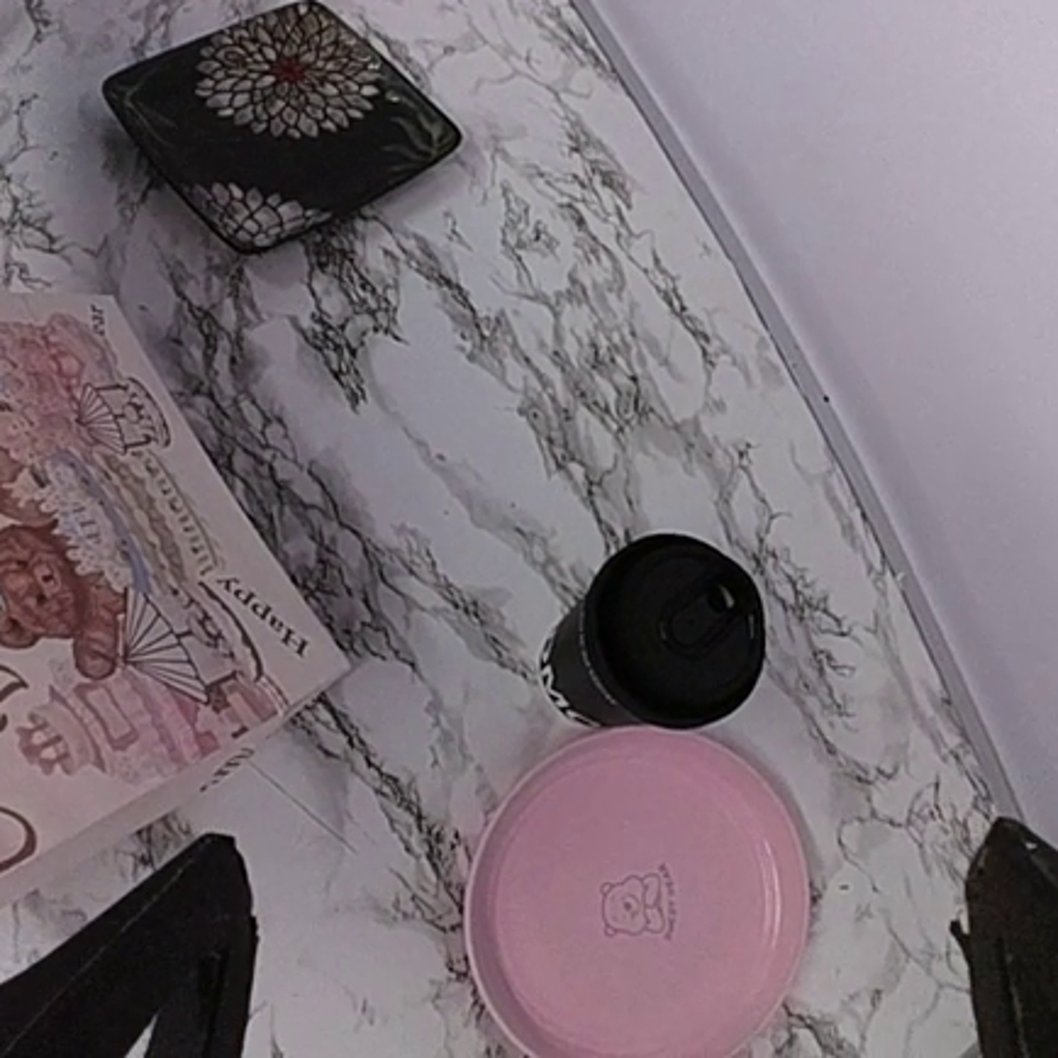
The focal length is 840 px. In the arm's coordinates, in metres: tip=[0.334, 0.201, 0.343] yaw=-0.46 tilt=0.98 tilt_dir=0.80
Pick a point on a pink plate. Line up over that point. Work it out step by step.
Pink plate: at (637, 888)
Spot straight below the gripper: (326, 854)
Offset right in the image ≈ 0.165 m
Offset up in the image ≈ -0.014 m
Image right, in the arm's axes = (cos(yaw), sin(yaw)) = (cos(-0.46), sin(-0.46)) = (0.896, -0.444)
Image up, in the arm's axes = (-sin(yaw), cos(yaw)) = (0.444, 0.896)
Move = offset right × image right + offset up × image up = 0.165 × (0.896, -0.444) + (-0.014) × (0.444, 0.896) = (0.142, -0.086) m
Target = tip + move = (0.334, 0.201) + (0.142, -0.086) = (0.476, 0.115) m
Length of the move = √(0.142² + (-0.086)²) = 0.166 m
Already lined up (within 0.02 m)? 0.166 ≥ 0.02, so no
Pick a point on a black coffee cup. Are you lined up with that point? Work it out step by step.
Black coffee cup: at (659, 644)
Spot straight below the gripper: (326, 854)
Offset right in the image ≈ 0.120 m
Offset up in the image ≈ 0.093 m
Image right, in the arm's axes = (cos(yaw), sin(yaw)) = (cos(-0.46), sin(-0.46)) = (0.896, -0.444)
Image up, in the arm's axes = (-sin(yaw), cos(yaw)) = (0.444, 0.896)
Move = offset right × image right + offset up × image up = 0.120 × (0.896, -0.444) + 0.093 × (0.444, 0.896) = (0.149, 0.030) m
Target = tip + move = (0.334, 0.201) + (0.149, 0.030) = (0.483, 0.231) m
Length of the move = √(0.149² + 0.030²) = 0.152 m
Lined up (within 0.02 m)? 0.152 ≥ 0.02, so no
